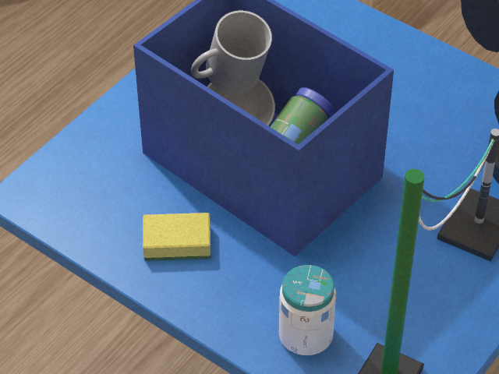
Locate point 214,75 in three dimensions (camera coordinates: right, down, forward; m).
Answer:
(-0.050, -0.160, 1.983)

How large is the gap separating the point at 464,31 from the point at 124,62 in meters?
0.862

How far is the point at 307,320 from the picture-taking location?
5.815ft

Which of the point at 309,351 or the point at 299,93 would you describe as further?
the point at 299,93

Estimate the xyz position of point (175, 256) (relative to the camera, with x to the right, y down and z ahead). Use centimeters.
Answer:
(-10.4, 9.8, 193.9)

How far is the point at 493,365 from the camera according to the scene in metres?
2.841

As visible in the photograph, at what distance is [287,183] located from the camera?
1.849 meters

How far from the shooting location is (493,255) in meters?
1.938

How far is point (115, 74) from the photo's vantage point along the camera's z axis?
11.190 feet

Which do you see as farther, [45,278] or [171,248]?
[45,278]

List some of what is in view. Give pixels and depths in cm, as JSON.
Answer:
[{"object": "jar", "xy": [306, 310], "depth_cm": 176.1}]

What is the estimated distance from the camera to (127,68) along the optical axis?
3423 millimetres

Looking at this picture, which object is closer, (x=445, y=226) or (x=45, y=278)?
(x=445, y=226)

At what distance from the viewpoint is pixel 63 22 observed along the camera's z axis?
11.606 feet

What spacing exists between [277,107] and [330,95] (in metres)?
0.135

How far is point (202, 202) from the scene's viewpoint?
201.6 centimetres

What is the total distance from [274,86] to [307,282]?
0.419 meters

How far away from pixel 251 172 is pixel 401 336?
0.324 meters
